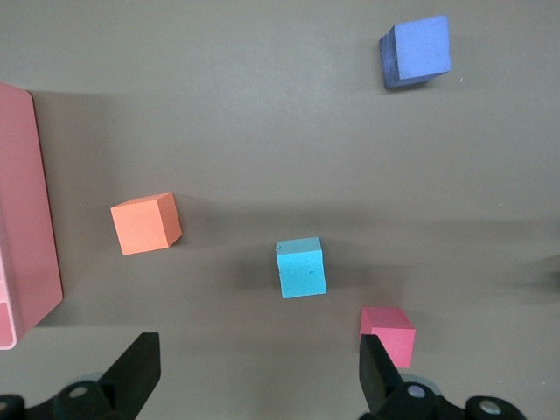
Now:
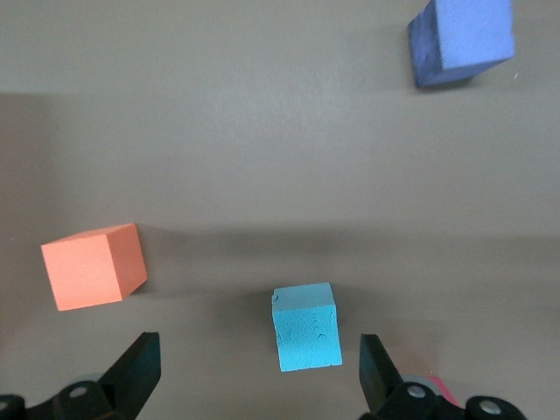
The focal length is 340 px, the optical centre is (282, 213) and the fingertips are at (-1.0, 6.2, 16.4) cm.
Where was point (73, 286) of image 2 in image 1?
[133, 237]
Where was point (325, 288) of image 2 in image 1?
[315, 240]
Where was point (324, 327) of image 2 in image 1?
[313, 266]
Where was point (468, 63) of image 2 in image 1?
[418, 75]
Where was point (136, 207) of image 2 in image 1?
[172, 180]
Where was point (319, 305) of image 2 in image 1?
[310, 251]
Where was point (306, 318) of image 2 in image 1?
[300, 260]
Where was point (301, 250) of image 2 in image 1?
[298, 213]
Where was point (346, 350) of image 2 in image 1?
[330, 287]
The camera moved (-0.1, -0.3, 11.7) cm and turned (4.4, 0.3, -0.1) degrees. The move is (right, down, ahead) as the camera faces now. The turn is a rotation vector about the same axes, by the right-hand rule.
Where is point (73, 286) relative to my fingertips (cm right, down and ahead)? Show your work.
Match in image 1: (133, 237)
Lens distortion: small
With the camera's turn undone = (133, 237) rotated by (-4.4, -0.3, 0.1) degrees = (130, 263)
Shift in x = 130 - 73 = 57 px
Pixels from centre = 130 - 282 = -152 px
Depth = (focal length * move right - pixels from centre * move ahead) / shift = (340 * (-0.1) - (-152) * 11.7) / 57 = (-34 - (-1778.4)) / 57 = 1744.4 / 57 = 30.6 cm
Right of the camera: about -19.0 cm
Down from the camera: about 6.6 cm
Offset = (right, down, depth) - fingertips = (-19.0, 6.6, 30.6) - (-1.0, 6.2, 16.4) = (-18.0, 0.4, 14.2) cm
Between the fingers? no
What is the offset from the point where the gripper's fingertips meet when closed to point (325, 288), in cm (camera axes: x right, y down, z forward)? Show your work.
Match in image 1: (315, 240)
Lens distortion: small
With the camera's turn undone = (315, 240) rotated by (-4.4, -0.3, 0.1) degrees = (313, 267)
Shift in y = 267 - 288 = -21 px
Pixels from centre = 267 - 213 = 54 px
Depth = (focal length * move down - pixels from centre * move ahead) / shift = (340 * (-0.3) - 54 * 11.7) / (-21) = (-102 - 631.8) / (-21) = -733.8 / (-21) = 34.9 cm
Right of the camera = (x - centre x) * depth / focal length = (325 - 282) * 34.9 / 340 = 4.4 cm
Down from the camera = (y - centre y) * depth / focal length = (288 - 213) * 34.9 / 340 = 7.7 cm
Offset = (right, down, depth) - fingertips = (4.4, 7.7, 34.9) - (-1.0, 6.2, 16.4) = (5.4, 1.5, 18.5) cm
Between the fingers? no
